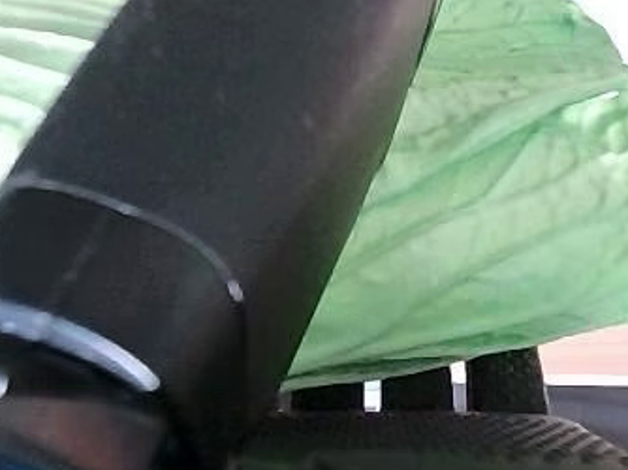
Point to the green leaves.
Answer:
(559, 179)

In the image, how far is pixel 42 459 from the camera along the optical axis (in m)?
0.05

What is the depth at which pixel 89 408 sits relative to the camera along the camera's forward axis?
5.3 centimetres

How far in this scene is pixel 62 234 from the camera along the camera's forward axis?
5.4cm

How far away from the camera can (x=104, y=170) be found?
0.187ft

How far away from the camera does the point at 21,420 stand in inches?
2.03

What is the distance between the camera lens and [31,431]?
5.1 centimetres

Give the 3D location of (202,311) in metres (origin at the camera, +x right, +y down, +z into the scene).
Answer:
(-0.011, 0.008, 0.055)

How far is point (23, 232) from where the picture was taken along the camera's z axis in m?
0.05

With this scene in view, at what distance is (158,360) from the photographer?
52 millimetres
